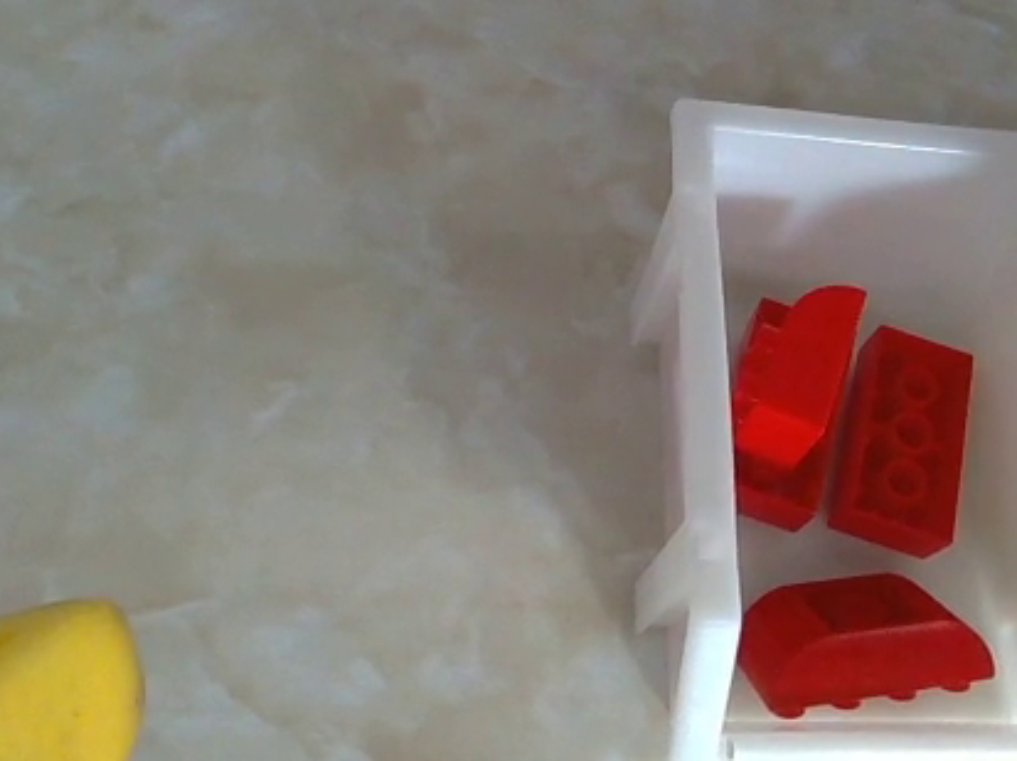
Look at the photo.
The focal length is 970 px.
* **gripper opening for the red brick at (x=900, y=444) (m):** 0.037
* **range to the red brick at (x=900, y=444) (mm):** 290
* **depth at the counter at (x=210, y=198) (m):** 0.322
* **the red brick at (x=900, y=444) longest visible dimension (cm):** 6.5
